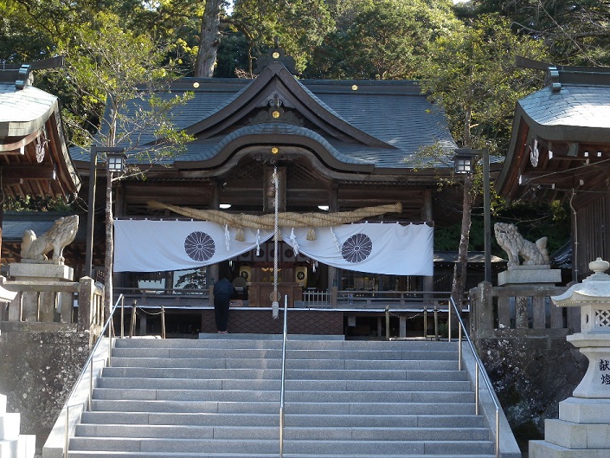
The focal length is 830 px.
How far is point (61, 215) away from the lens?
78.2 feet

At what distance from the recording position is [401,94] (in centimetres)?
2272

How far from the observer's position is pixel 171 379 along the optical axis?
12.0m

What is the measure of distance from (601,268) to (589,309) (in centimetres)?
51

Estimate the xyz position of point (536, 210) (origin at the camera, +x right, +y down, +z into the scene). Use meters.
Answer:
(7.18, -0.56, 25.85)

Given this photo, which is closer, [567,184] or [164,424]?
[164,424]

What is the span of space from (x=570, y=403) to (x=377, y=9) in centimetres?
2548

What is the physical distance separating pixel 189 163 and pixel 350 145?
4.10 metres

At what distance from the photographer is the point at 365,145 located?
20063mm

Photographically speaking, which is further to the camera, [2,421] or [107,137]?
[107,137]

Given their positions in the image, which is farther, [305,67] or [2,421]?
[305,67]

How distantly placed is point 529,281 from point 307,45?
18.2m

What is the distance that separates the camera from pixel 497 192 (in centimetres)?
1529

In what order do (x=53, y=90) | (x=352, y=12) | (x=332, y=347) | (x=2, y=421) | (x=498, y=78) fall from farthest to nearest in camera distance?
1. (x=352, y=12)
2. (x=53, y=90)
3. (x=498, y=78)
4. (x=332, y=347)
5. (x=2, y=421)

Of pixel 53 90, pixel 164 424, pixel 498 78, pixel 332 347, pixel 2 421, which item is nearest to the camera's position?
pixel 2 421

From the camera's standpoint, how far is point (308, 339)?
49.0 feet

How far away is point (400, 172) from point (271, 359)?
7.05 metres

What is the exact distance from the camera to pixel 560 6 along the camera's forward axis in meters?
23.2

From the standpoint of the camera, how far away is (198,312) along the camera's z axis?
61.2 ft

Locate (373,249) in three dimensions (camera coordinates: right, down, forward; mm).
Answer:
(1507, 459, 18364)

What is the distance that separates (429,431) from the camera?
34.7ft

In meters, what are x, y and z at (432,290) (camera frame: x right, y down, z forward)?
(2.84, 1.37, 18.59)

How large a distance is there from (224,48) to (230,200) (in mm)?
17687
